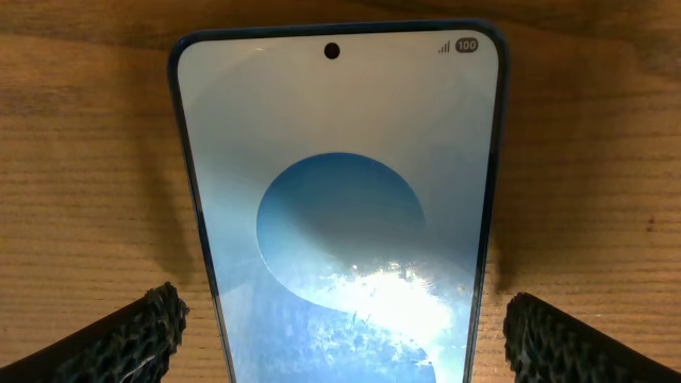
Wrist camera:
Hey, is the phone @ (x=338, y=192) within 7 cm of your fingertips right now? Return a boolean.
True
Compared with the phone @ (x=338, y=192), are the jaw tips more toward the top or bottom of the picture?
Bottom
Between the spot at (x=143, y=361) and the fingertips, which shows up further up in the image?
The fingertips
